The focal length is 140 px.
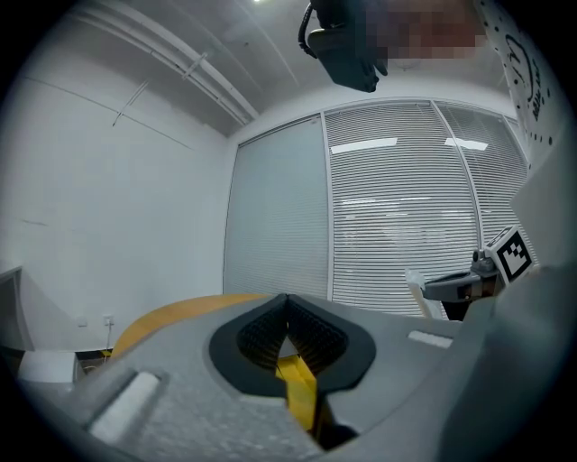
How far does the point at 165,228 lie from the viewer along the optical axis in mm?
1022

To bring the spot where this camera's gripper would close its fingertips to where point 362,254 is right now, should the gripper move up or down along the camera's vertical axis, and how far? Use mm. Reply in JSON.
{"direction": "down", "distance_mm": 100}

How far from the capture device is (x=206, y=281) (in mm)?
1291

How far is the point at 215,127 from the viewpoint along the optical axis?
1.508 meters

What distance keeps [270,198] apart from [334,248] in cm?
70.1

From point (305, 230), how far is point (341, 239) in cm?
27.2

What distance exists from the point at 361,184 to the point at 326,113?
0.853 m

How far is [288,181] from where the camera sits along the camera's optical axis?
1.140 m

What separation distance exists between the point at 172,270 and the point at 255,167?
1.332 m

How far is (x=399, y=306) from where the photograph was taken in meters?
0.656

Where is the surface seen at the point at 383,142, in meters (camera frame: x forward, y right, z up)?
(0.817, 0.738, 0.686)

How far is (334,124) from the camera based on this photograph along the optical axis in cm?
101.7

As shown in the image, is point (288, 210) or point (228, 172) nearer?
point (288, 210)

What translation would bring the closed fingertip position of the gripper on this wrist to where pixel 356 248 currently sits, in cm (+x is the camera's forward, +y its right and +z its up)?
(72.8, 44.2, -6.6)

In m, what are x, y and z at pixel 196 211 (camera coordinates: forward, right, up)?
(1.301, -0.982, 0.204)

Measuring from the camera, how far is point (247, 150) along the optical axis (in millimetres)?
1473

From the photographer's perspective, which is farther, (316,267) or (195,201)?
(195,201)

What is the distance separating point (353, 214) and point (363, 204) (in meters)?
0.098

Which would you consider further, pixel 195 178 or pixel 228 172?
pixel 228 172

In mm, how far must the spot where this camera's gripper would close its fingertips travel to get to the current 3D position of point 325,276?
873

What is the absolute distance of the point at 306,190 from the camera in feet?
3.454

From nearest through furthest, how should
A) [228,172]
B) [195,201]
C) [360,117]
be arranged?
1. [360,117]
2. [195,201]
3. [228,172]

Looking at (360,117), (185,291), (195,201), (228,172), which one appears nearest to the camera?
(360,117)

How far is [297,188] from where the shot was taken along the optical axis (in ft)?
3.584

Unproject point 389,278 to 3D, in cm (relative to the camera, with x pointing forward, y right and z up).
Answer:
(72.0, 63.7, -30.3)

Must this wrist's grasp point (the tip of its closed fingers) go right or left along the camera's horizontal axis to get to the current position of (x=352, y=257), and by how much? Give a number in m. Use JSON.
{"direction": "right", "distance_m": 0.414}

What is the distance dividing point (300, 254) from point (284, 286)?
0.293 meters
